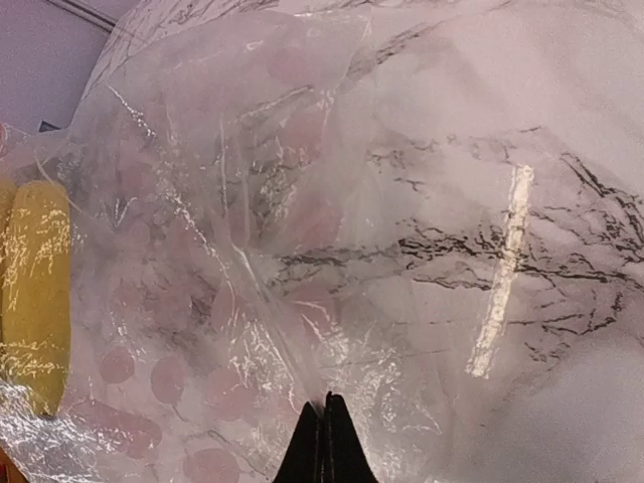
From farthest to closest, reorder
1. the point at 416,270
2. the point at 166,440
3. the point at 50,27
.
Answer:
the point at 50,27
the point at 166,440
the point at 416,270

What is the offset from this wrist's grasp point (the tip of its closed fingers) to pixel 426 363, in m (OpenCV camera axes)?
(0.038, -0.008, 0.019)

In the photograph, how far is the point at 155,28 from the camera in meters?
0.374

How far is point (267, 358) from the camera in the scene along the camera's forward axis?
0.143 metres

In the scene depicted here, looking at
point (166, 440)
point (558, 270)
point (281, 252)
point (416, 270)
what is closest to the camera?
point (558, 270)

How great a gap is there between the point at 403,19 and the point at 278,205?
113mm

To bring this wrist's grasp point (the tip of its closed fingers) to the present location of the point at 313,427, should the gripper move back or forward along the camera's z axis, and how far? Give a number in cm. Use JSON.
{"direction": "back", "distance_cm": 1.7}

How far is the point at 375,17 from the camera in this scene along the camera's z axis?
0.156m

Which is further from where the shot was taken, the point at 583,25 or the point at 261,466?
the point at 261,466

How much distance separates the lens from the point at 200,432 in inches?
6.30

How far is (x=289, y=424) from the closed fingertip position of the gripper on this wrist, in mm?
45

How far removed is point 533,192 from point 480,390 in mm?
69

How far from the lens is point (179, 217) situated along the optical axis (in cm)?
20.2

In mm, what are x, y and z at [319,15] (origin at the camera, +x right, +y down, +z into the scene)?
(3, -136, 182)

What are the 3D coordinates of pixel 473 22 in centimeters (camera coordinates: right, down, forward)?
(7.2, -9.7, 12.3)

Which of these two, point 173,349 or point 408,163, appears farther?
point 173,349

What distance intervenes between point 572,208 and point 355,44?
0.128 m

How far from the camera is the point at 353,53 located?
15.6 cm

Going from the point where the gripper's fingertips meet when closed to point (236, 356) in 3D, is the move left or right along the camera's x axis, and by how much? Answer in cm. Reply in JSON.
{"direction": "left", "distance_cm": 3.7}

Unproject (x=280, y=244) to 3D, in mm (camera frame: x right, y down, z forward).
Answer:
(-15, 2, 150)

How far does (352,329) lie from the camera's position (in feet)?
0.408

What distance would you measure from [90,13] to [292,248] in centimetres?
87.3

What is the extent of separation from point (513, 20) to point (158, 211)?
0.232 m

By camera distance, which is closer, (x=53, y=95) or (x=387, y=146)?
(x=387, y=146)

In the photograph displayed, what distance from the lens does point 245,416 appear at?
14.4cm

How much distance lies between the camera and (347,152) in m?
0.141

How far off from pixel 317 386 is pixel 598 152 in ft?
0.442
